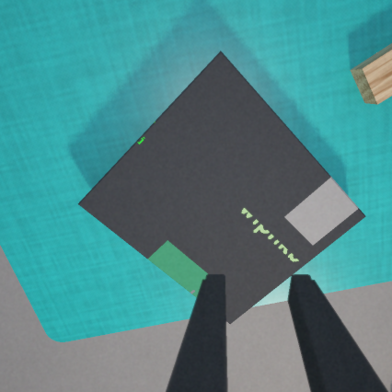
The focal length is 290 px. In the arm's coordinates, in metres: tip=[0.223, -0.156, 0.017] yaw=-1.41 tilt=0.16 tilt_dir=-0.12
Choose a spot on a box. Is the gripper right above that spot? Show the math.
Box: pixel (223, 192)
Spot straight below the gripper: (237, 209)
Offset right in the image ≈ -0.008 m
Offset up in the image ≈ 0.011 m
Image right, in the arm's axes = (cos(yaw), sin(yaw)) = (cos(-1.41), sin(-1.41)) = (0.160, -0.987)
Image up, in the arm's axes = (-sin(yaw), cos(yaw)) = (0.987, 0.160)
Move = offset right * image right + offset up * image up = -0.008 * (0.160, -0.987) + 0.011 * (0.987, 0.160) = (0.010, 0.010) m
Goal = tip + move = (0.223, -0.156) + (0.010, 0.010) = (0.233, -0.146) m
Length of the move = sqrt(0.010^2 + 0.010^2) = 0.014 m
Lined up (within 0.02 m)? 0.014 < 0.02, so yes
